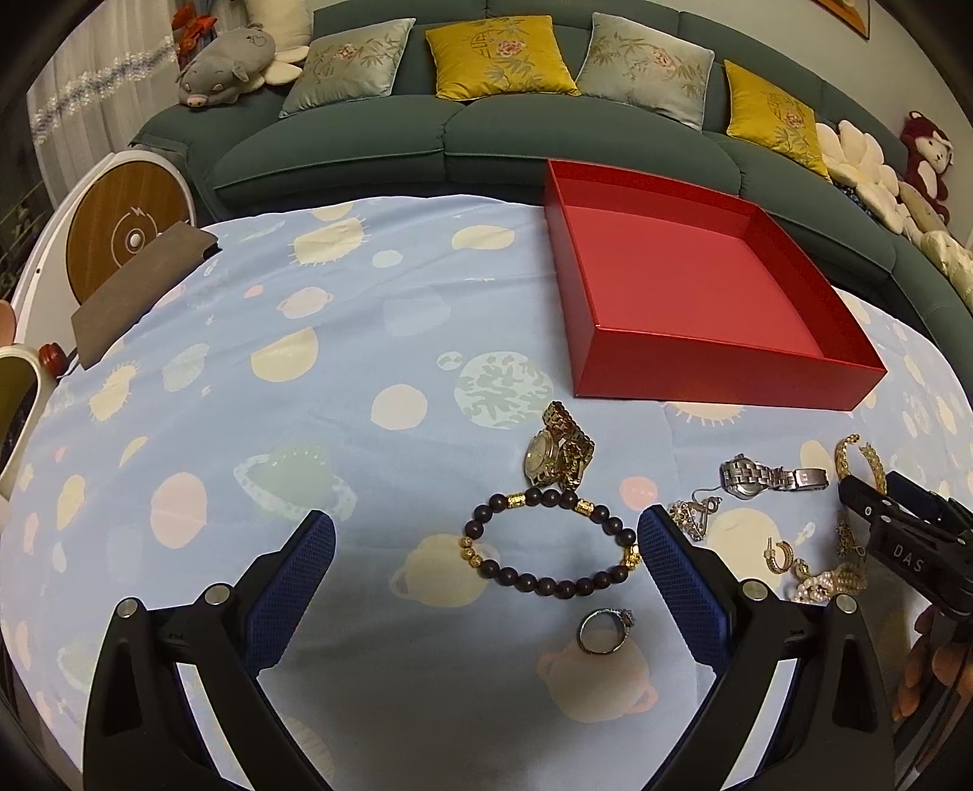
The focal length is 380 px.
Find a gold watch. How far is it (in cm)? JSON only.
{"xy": [559, 454], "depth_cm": 16.7}
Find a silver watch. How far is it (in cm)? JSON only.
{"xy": [745, 479], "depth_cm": 16.2}
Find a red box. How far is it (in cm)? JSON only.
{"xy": [691, 297], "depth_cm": 25.0}
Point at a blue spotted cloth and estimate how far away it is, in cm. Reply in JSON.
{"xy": [366, 364], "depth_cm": 20.8}
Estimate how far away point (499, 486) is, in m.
0.17
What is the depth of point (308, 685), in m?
0.11
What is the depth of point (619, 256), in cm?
27.6
